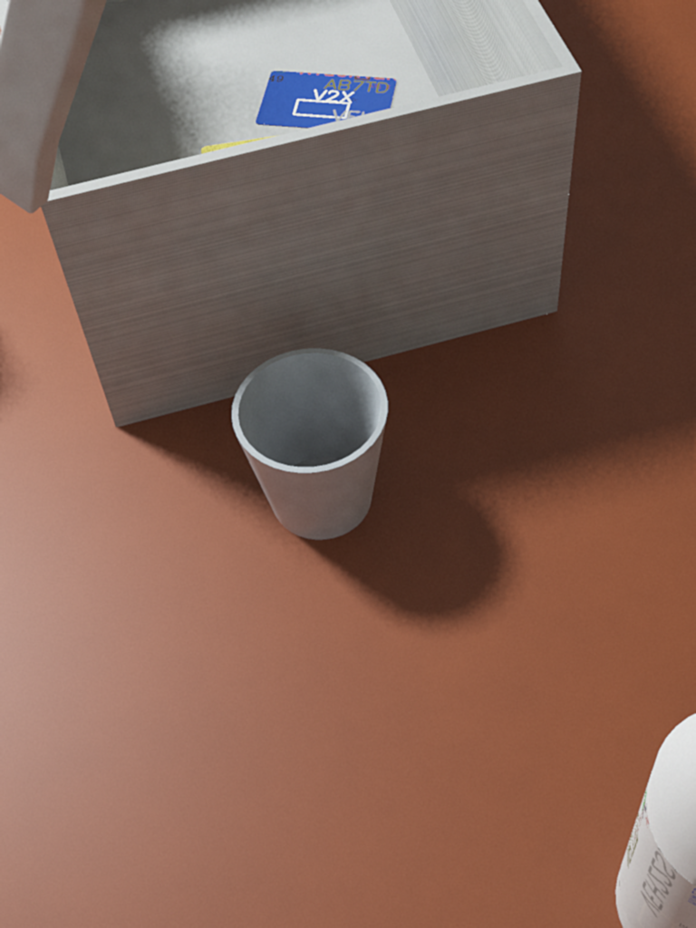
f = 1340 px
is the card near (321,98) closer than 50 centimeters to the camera no
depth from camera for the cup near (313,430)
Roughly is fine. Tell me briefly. About 70 centimeters from the camera.
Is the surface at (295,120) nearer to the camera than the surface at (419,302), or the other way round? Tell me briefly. The surface at (419,302) is in front.
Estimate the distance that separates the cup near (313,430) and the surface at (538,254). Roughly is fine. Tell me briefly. It's about 16 centimeters.
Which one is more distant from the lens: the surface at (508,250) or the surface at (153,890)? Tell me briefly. The surface at (508,250) lies farther out.
